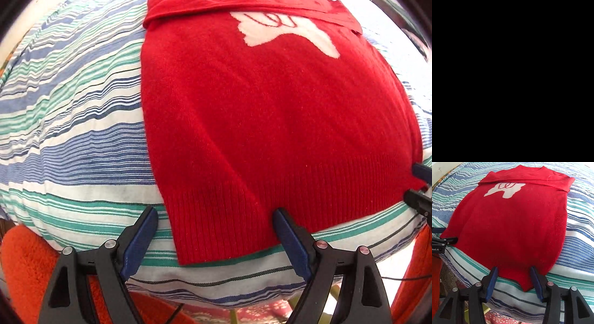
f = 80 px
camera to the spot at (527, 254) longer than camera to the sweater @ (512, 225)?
No.
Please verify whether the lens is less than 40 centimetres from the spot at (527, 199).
Yes.
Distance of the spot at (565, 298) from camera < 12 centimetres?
Yes.
